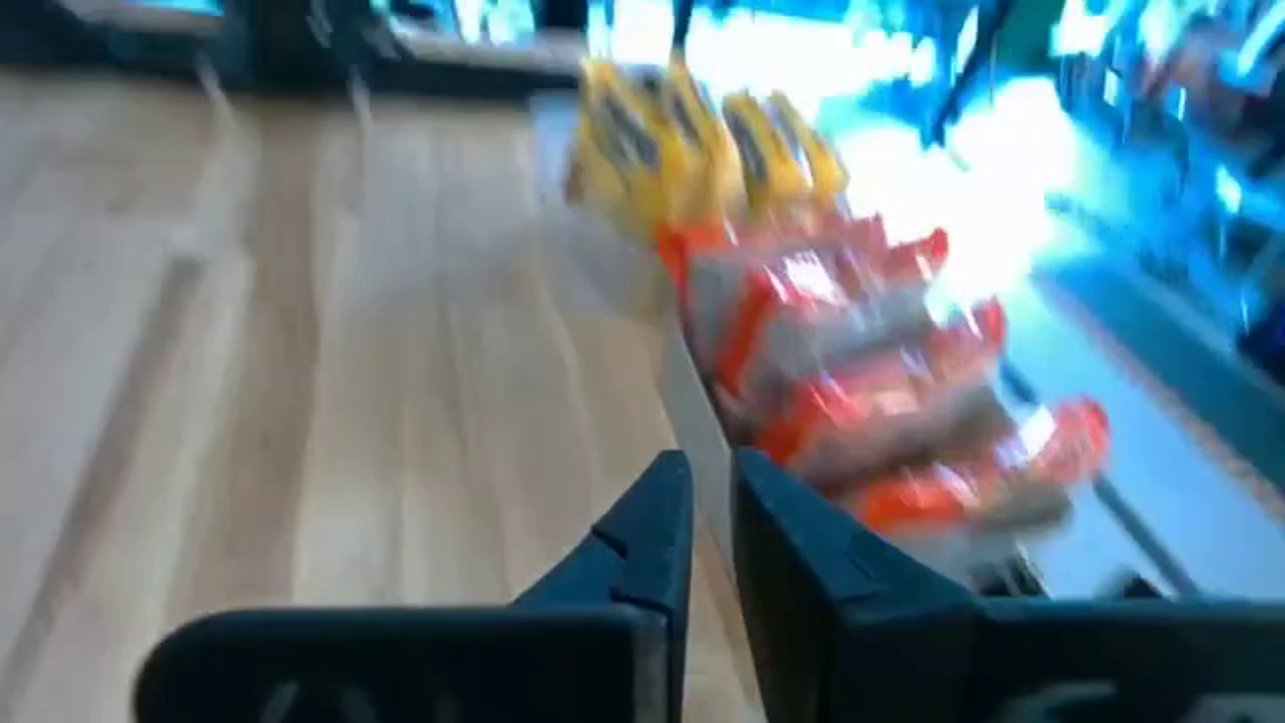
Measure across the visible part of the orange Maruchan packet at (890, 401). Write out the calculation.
Real size ≈ 4.2 cm
Edges: (871, 356), (911, 448)
Apparent size = sqrt((911 - 871)^2 + (448 - 356)^2) = 100 px
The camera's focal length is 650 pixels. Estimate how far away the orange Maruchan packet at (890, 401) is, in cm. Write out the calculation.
Depth = focal length * real size / apparent size = 650 * 4.2 / 100 = 27.3 cm
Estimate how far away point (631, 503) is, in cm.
8.2
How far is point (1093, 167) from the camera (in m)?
3.259
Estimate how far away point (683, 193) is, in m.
0.373
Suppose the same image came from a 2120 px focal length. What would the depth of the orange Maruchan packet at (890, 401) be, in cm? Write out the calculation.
Depth = focal length * real size / apparent size = 2120 * 4.2 / 100 = 89.0 cm
